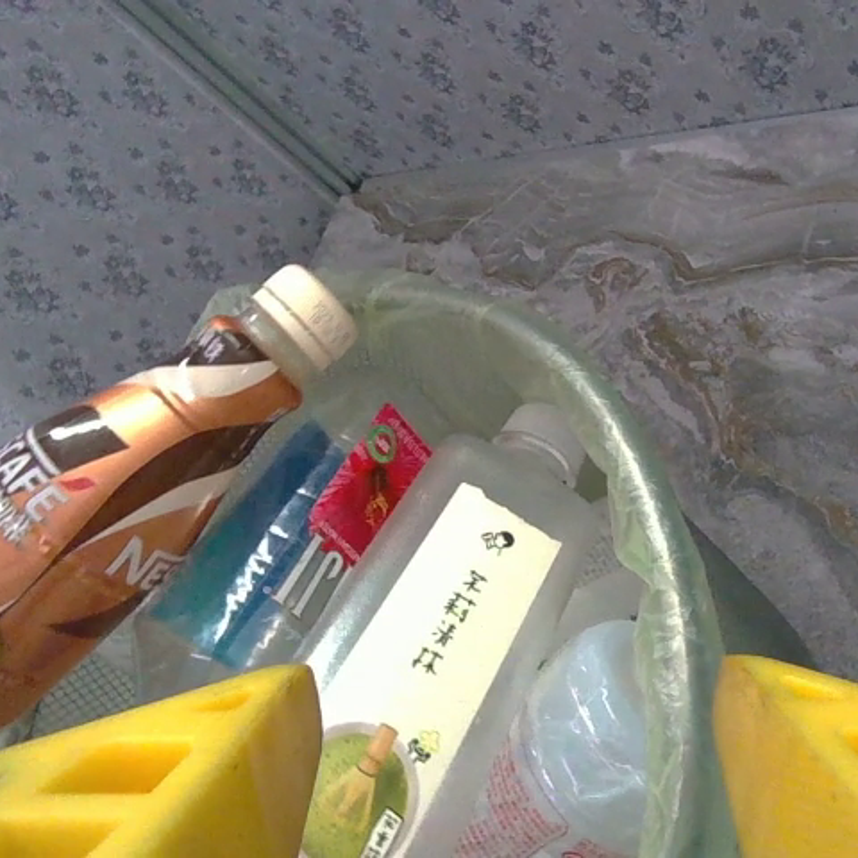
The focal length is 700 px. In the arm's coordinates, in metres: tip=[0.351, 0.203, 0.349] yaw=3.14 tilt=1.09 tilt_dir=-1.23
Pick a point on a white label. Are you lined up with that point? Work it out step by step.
White label: pixel (419, 674)
Going straight down, the gripper lands at: (655, 732)
Offset right in the picture ≈ -0.061 m
Offset up in the picture ≈ 0.020 m
Picture right, in the arm's axes = (cos(yaw), sin(yaw)) = (cos(3.14), sin(3.14)) = (-1.000, 0.002)
Picture up, in the arm's axes = (-sin(yaw), cos(yaw)) = (-0.002, -1.000)
Move = offset right × picture right + offset up × picture up = -0.061 × (-1.000, 0.002) + 0.020 × (-0.002, -1.000) = (0.061, -0.020) m
New position = tip + move = (0.351, 0.203) + (0.061, -0.020) = (0.412, 0.183) m
Length of the move = √(0.061² + (-0.020)²) = 0.064 m
Lined up (within 0.02 m)? 0.064 ≥ 0.02, so no
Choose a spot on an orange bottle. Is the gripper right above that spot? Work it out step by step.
Orange bottle: pixel (65, 528)
Going straight down, the gripper lands at: (655, 732)
Offset right in the picture ≈ -0.136 m
Offset up in the picture ≈ 0.057 m
Picture right, in the arm's axes = (cos(yaw), sin(yaw)) = (cos(3.14), sin(3.14)) = (-1.000, 0.002)
Picture up, in the arm's axes = (-sin(yaw), cos(yaw)) = (-0.002, -1.000)
Move = offset right × picture right + offset up × picture up = -0.136 × (-1.000, 0.002) + 0.057 × (-0.002, -1.000) = (0.136, -0.057) m
New position = tip + move = (0.351, 0.203) + (0.136, -0.057) = (0.487, 0.146) m
Length of the move = √(0.136² + (-0.057)²) = 0.147 m
Lined up (within 0.02 m)? 0.147 ≥ 0.02, so no
